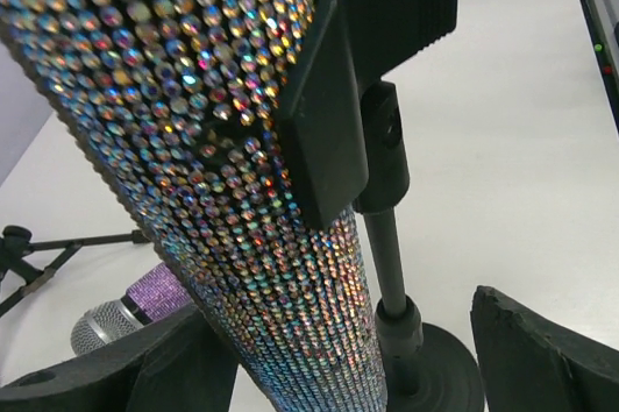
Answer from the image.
Picture this frame reflected across its vertical center line. On which side of the microphone at x=156, y=296, left or right, does the tripod at x=14, y=246 land? Right
Someone facing the camera is told to glance toward the microphone at x=156, y=296. With 12 o'clock straight ahead, should they glance nearer 3 o'clock or 9 o'clock? 3 o'clock
